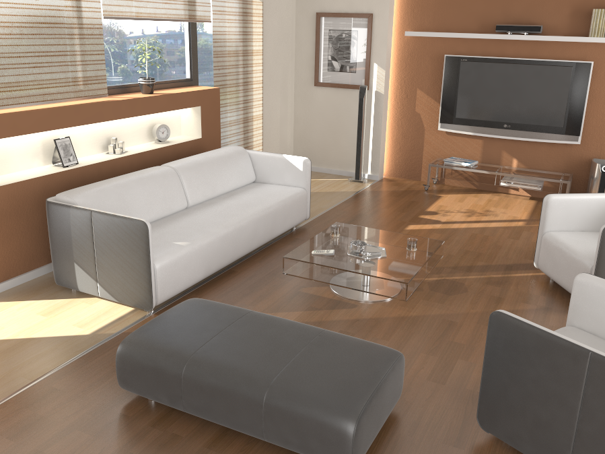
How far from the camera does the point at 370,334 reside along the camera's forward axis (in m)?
3.72

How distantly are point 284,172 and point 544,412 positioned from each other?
11.9 feet

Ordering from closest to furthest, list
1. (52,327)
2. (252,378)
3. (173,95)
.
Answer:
(252,378)
(52,327)
(173,95)

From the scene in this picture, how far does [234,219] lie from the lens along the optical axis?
4615 millimetres

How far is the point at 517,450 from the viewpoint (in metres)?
2.71

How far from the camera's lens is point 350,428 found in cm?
242

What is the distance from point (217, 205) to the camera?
5.01 metres

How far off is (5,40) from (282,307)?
2.57 meters

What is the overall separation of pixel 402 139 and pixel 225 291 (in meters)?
3.99

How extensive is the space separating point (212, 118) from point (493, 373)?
4226mm

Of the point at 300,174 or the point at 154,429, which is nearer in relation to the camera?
the point at 154,429

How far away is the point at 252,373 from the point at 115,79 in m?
3.57

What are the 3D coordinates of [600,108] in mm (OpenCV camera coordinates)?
(3225, -1277, 6353)

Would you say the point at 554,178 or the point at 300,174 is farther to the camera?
the point at 554,178

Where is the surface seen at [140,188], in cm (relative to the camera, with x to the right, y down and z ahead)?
(-121, -28, 447)

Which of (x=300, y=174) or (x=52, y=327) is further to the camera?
(x=300, y=174)

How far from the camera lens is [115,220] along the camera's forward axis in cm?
377

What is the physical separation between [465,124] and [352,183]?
4.94ft

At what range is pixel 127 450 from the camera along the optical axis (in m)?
2.69

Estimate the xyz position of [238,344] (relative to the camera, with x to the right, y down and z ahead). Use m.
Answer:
(-0.31, 0.56, 2.89)

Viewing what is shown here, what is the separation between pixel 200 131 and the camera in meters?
5.95

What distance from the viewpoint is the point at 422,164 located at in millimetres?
7445

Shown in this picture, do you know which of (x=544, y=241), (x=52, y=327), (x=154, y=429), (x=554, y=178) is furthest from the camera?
(x=554, y=178)
